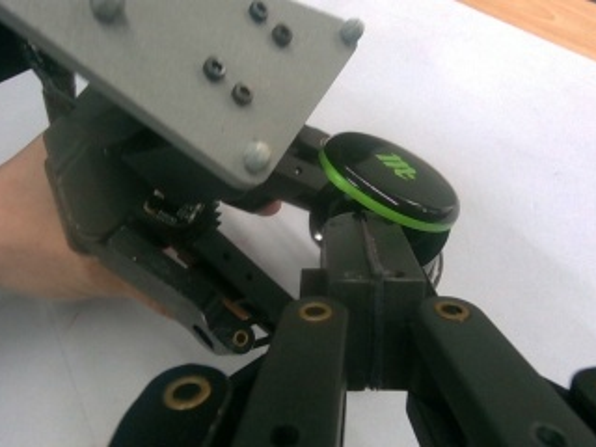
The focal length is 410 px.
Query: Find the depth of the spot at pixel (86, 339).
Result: ~23.0 cm
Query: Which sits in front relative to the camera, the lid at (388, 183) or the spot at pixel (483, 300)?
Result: the lid at (388, 183)
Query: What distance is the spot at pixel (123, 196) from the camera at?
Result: ~9.4 cm
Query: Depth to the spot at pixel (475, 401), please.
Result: ~6.0 cm
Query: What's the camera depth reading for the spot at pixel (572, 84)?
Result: ~26.5 cm
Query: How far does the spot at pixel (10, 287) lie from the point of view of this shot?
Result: ~16.7 cm
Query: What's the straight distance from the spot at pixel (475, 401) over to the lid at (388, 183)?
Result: ~7.9 cm
